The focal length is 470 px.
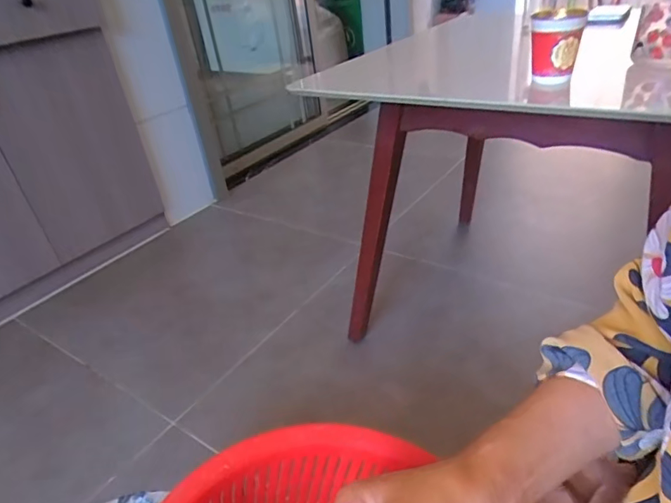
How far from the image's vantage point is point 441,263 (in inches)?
54.98

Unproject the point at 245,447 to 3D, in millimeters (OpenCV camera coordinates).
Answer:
(-62, 135, 324)

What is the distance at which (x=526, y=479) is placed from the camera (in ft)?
0.928

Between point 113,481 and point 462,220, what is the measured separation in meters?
1.136

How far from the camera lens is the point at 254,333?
125.4 cm

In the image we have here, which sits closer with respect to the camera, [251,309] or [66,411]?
[66,411]

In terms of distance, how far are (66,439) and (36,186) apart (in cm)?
73.6

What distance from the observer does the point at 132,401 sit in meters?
1.058

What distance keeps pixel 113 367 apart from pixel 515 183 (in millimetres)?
1270

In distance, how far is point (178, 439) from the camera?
0.969m

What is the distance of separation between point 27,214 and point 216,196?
672mm

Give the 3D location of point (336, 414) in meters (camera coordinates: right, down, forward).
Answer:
(0.002, 0.332, 0.950)

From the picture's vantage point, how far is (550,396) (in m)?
0.319

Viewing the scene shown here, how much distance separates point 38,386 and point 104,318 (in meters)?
0.222

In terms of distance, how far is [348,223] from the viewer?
5.186ft

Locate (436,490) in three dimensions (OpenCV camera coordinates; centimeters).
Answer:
(5.6, 13.1, 25.4)

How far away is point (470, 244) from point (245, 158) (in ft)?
3.445

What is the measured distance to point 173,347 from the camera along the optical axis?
1186 millimetres

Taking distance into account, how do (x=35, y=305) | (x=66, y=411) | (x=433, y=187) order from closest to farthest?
(x=66, y=411)
(x=35, y=305)
(x=433, y=187)

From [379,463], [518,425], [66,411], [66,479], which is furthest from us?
[66,411]

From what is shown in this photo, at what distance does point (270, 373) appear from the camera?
1076 millimetres

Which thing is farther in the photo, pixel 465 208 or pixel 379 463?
pixel 465 208

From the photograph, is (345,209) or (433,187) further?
(433,187)
